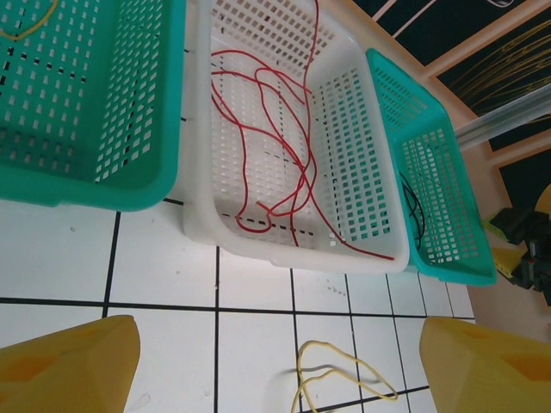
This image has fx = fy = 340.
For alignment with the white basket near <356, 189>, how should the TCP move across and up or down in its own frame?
It's 10.0 cm to the right and 9.6 cm down in the gripper's frame.
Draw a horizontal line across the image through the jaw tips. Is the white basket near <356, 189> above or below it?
The white basket near <356, 189> appears above the jaw tips in the image.
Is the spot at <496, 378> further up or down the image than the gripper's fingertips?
The spot at <496, 378> is further down in the image.
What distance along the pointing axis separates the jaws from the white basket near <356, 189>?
Close to 32.4 cm.
